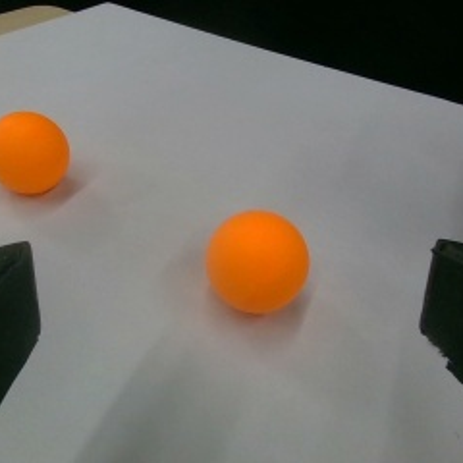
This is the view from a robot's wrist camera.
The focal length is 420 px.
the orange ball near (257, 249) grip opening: 3.8 cm
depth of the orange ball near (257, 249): 14.9 cm
